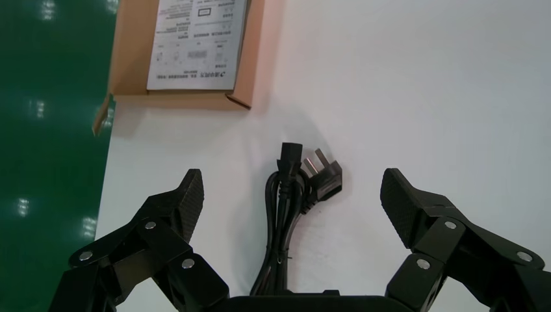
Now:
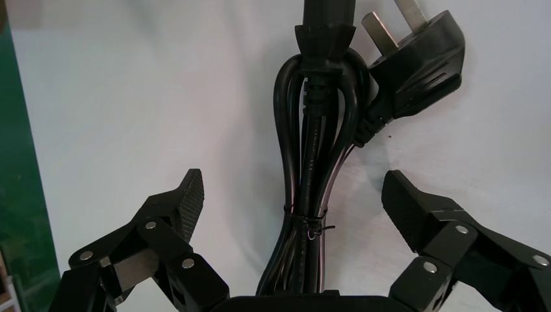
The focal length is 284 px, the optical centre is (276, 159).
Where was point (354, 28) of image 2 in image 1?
[301, 163]
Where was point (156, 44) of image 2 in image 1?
[204, 155]
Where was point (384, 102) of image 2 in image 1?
[313, 194]
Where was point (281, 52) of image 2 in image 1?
[270, 166]
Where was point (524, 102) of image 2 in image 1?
[373, 198]
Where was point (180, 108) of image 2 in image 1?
[211, 190]
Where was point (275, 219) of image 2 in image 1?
[260, 259]
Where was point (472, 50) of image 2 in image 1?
[352, 175]
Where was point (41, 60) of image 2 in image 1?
[126, 154]
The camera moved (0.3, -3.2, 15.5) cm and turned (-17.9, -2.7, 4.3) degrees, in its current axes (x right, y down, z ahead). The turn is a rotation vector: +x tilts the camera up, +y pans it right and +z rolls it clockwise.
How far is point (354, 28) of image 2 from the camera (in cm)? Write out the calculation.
Match in image 1: (301, 163)
Lens distortion: small
With the camera's turn undone = (301, 163) rotated by (17.9, 2.7, -4.3) degrees = (313, 69)
Shift in x = 313 - 354 = -41 px
Pixels from centre = 313 - 276 = 37 px
Depth = (focal length * move right - pixels from centre * move ahead) / shift = (284 * 0.3 - 37 * 15.5) / (-41) = (85.2 - 573.5) / (-41) = -488.3 / (-41) = 11.9 cm
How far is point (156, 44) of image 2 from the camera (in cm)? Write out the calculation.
Match in image 1: (204, 155)
Lens distortion: small
With the camera's turn undone = (204, 155) rotated by (17.9, 2.7, -4.3) degrees = (211, 69)
Shift in x = 211 - 156 = 55 px
Pixels from centre = 211 - 276 = -65 px
Depth = (focal length * move right - pixels from centre * move ahead) / shift = (284 * 0.3 - (-65) * 15.5) / 55 = (85.2 - (-1007.5)) / 55 = 1092.7 / 55 = 19.9 cm
